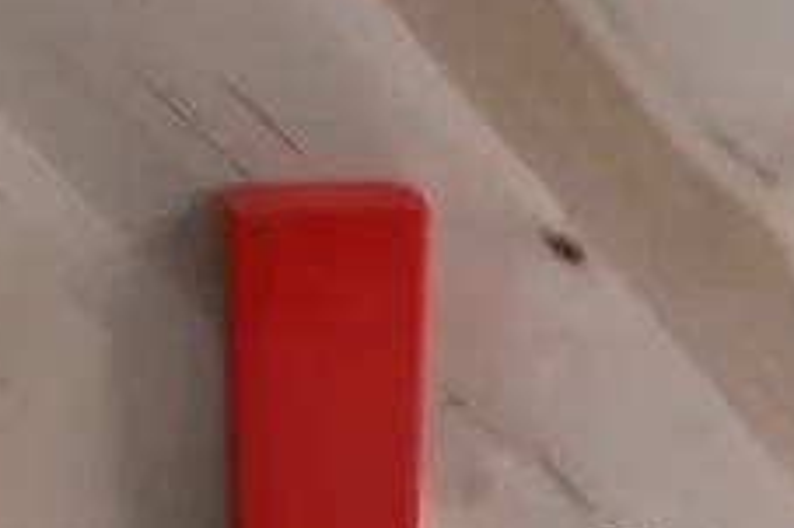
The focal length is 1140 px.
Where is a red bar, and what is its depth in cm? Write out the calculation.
Position in the image: (330, 452)
Edges: (229, 456), (421, 456)
Apparent span = 421 - 229 = 192 px
True span ≈ 2.5 cm
Depth = focal length * true span / apparent span = 1140 * 2.5 / 192 = 14.8 cm
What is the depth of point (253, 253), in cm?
13.5
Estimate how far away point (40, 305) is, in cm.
15.0
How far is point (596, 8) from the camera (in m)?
0.14
